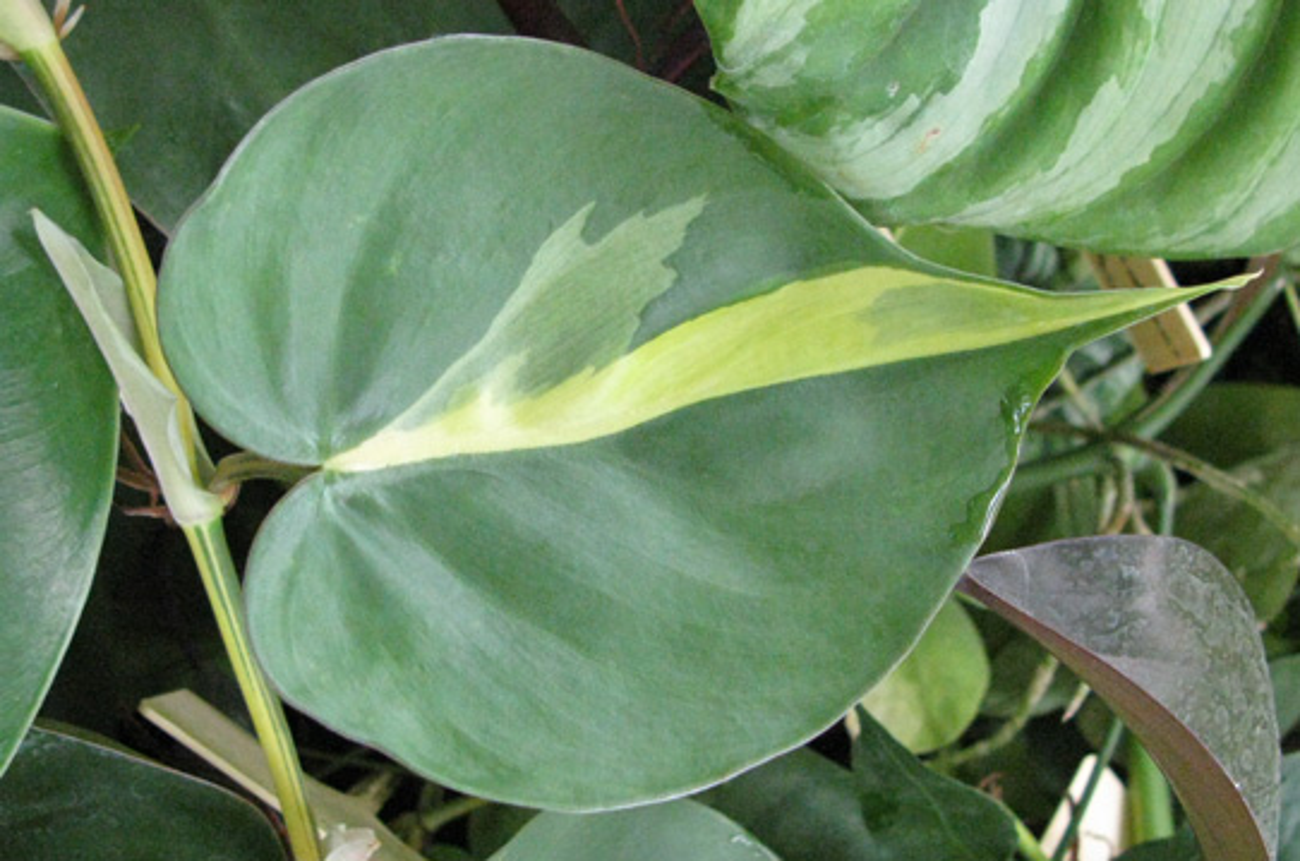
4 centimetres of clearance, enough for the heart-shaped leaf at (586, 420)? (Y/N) N.
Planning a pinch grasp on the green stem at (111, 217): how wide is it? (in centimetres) 0.3 centimetres.
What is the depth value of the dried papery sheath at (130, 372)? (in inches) 6.9 inches.
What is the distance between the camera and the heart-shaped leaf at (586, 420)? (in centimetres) 19.1 centimetres.
